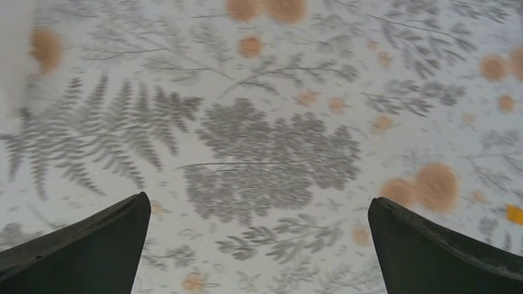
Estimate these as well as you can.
Prompt: How far in front of the end effector tip, along its axis, is the bin near [8, 26]? (in cm) Tell me briefly.
Response: 13.2 cm.

Prompt: How far should you strafe to line up with the bin near [8, 26]? (in cm) Tell me briefly.
Response: For the bin near [8, 26]: 16.5 cm left.

